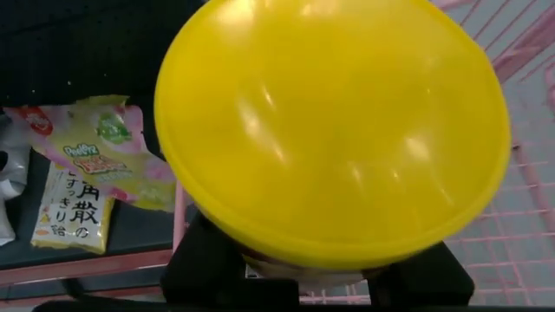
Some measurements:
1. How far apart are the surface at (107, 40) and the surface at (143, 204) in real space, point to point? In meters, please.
Around 0.251 meters.
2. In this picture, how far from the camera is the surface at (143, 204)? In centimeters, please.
42.1 centimeters.
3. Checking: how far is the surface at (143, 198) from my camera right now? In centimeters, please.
Roughly 40.5 centimeters.
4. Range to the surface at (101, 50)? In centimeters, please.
43.9 centimeters from the camera.
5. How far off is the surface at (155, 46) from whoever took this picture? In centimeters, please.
Maybe 43.9 centimeters.
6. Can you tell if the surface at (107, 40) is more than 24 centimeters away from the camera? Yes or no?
yes
